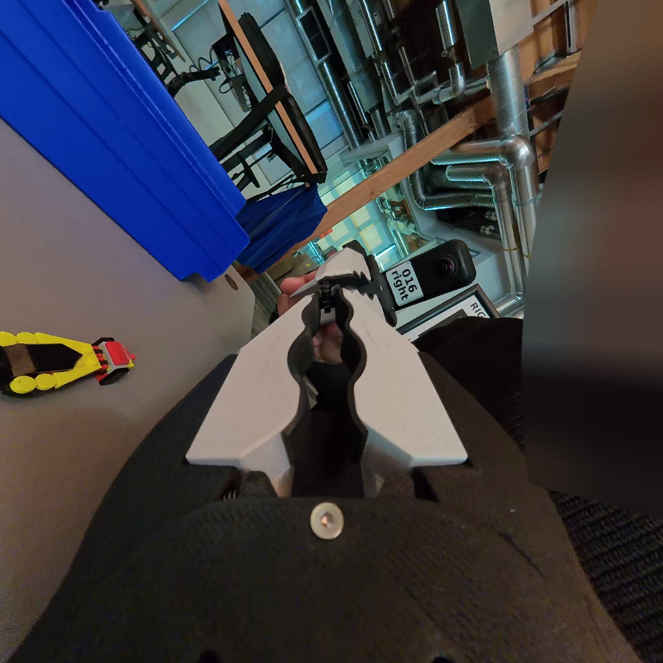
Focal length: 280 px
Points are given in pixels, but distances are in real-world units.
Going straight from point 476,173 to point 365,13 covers 2.59 m.
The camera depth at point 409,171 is 2.64 m.
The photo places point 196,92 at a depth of 4.85 m.
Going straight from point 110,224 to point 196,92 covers 6.48 m.
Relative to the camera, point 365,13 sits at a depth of 3.28 m.
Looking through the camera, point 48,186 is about 0.23 m away.
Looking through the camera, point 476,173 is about 2.55 m away.
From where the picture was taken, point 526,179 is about 2.15 m away.
